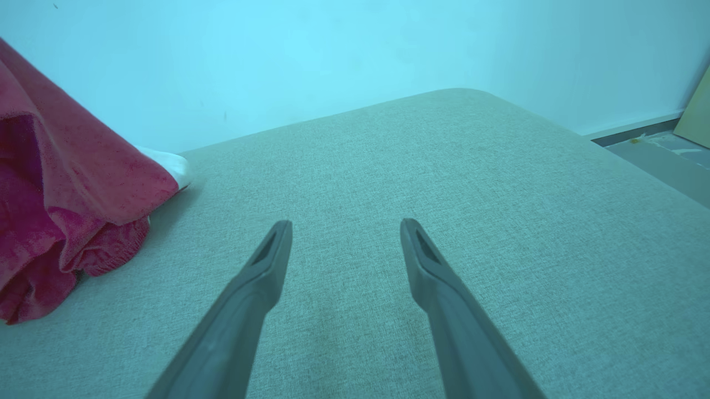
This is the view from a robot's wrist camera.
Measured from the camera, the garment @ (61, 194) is 17.3 cm away.
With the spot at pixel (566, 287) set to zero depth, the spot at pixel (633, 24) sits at 41.6 cm.
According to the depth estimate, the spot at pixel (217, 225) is 24.4 cm from the camera.
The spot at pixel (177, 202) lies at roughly 28.4 cm from the camera.
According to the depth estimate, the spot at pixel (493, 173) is 24.6 cm from the camera.
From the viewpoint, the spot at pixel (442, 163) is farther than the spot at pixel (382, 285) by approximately 8.6 cm.
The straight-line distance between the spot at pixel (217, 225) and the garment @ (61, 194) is 10.4 cm.
